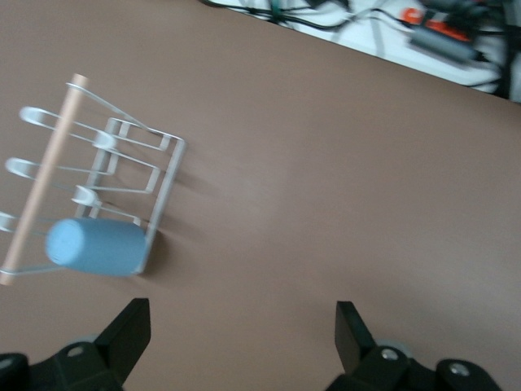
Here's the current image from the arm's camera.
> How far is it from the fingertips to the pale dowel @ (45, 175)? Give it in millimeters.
315
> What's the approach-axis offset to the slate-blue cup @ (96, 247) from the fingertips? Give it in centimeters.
21
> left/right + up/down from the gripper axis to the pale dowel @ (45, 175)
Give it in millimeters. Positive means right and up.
[-236, 72]
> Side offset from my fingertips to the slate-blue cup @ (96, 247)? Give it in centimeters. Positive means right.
-19
